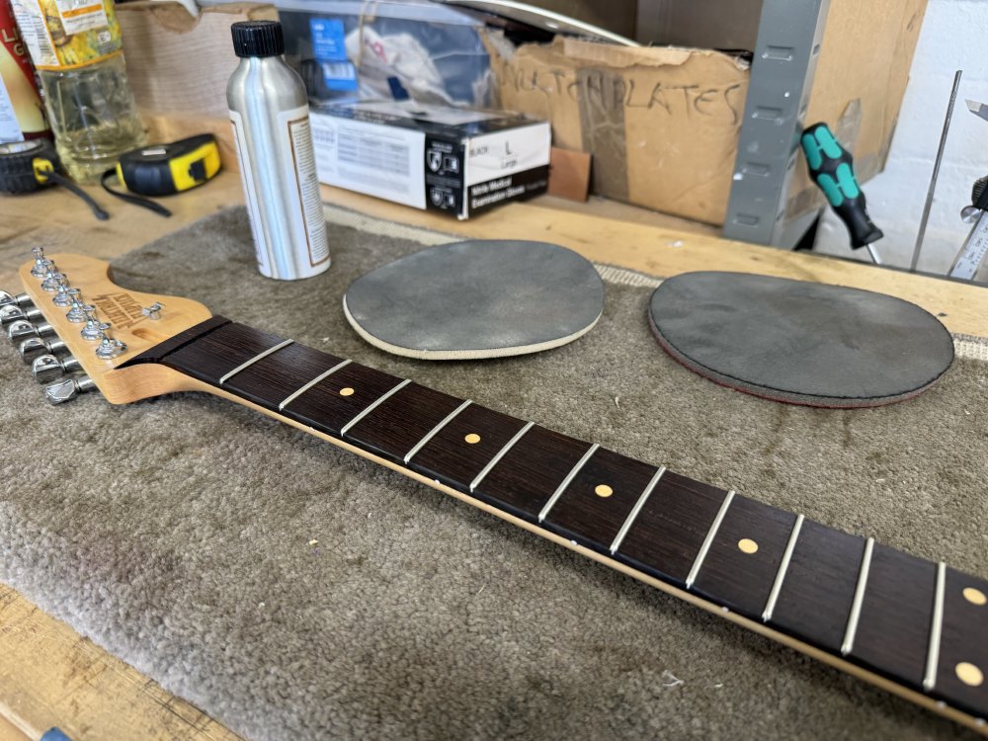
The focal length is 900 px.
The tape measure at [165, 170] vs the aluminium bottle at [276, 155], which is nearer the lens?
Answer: aluminium bottle
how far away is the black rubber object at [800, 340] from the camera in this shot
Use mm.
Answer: 449
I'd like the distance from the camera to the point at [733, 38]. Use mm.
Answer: 659
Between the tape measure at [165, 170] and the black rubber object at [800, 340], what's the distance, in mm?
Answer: 472
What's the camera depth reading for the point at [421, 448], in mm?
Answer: 380
